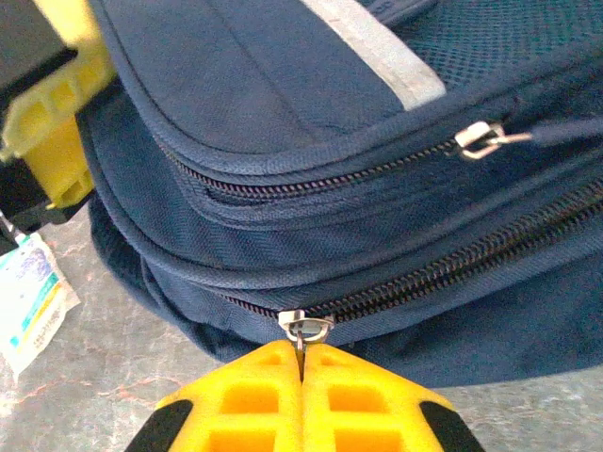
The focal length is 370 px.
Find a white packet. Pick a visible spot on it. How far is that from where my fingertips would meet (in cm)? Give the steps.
Where the fingertips would meet: pixel (306, 361), depth ~ 9.3 cm
White packet: pixel (28, 292), depth ~ 35.2 cm
Ahead = object depth - fingertip depth = 35.2 - 9.3 = 25.9 cm
Right of the fingertips ~ -26.7 cm
Down from the fingertips ~ 3.2 cm
Total distance = sqrt(ahead**2 + right**2 + down**2) = sqrt(25.9**2 + (-26.7)**2 + 3.2**2) = 37.3 cm
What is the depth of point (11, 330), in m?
0.348
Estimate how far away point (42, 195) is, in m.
0.145
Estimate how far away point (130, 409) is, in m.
0.263
